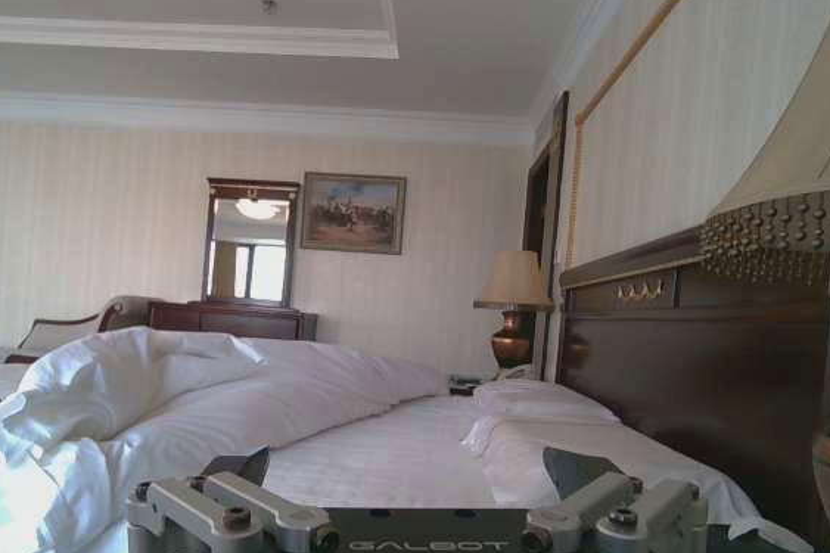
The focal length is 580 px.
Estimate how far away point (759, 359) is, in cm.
109.1
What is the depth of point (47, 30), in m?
3.65
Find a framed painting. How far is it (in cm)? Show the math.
Position in the image: (353, 211)
Opposite edges: (304, 209), (402, 216)
Apparent span = √((402 - 304)² + (216 - 209)²) = 98 px
Physical span ≈ 77.4 cm
Distance = focal length · physical span / apparent span = 580 · 77.4 / 98 = 458.1 cm
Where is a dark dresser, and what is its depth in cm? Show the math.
Position in the image: (242, 320)
Opposite edges: (148, 314), (316, 325)
Apparent span = √((316 - 148)² + (325 - 314)²) = 168 px
Physical span ≈ 121.2 cm
Distance = focal length · physical span / apparent span = 580 · 121.2 / 168 = 418.4 cm
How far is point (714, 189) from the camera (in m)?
1.40
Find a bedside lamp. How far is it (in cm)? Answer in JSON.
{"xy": [513, 291], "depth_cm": 305.0}
